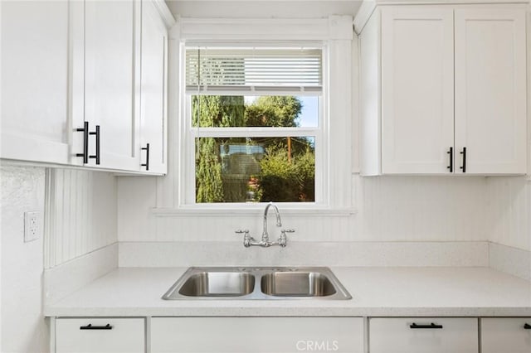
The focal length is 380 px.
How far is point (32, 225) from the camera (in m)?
1.422
